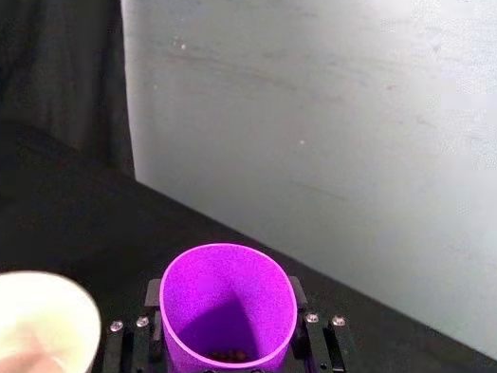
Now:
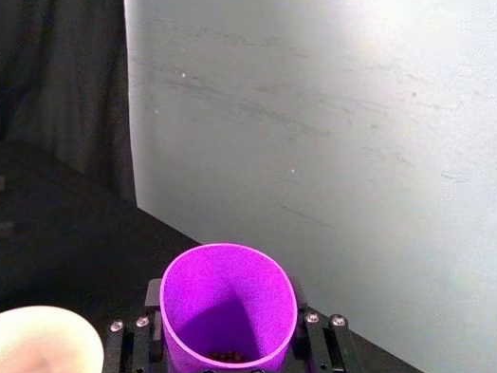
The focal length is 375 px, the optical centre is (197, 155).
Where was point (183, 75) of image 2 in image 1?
[183, 47]
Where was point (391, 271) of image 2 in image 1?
[411, 245]
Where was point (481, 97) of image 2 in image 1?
out of view
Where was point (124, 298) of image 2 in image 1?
[125, 272]
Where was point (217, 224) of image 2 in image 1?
[222, 204]
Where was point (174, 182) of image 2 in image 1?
[175, 163]
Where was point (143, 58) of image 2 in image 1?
[140, 31]
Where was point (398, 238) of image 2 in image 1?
[419, 208]
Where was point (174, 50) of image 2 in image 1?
[172, 21]
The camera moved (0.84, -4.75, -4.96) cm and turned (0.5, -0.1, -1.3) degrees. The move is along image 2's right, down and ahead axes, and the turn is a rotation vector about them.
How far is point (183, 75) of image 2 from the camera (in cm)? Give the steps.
Same point in image 1: (183, 47)
Lens distortion: small
With the camera's turn undone = (183, 47) rotated by (-0.5, 0.1, 1.3) degrees = (186, 50)
Disparity in y = 50 - 75 = -25 px
Pixels from centre = 50 - 155 = -105 px
Depth = (focal length * move down - pixels from centre * move ahead) / disparity = (375 * (-4.75) - (-105) * (-4.96)) / (-25) = (-1781.25 - 520.8) / (-25) = -2302.05 / (-25) = 92.1 cm
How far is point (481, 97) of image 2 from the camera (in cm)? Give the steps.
Same point in image 1: out of view, so can't triangulate
Depth by eye: about 55.1 cm
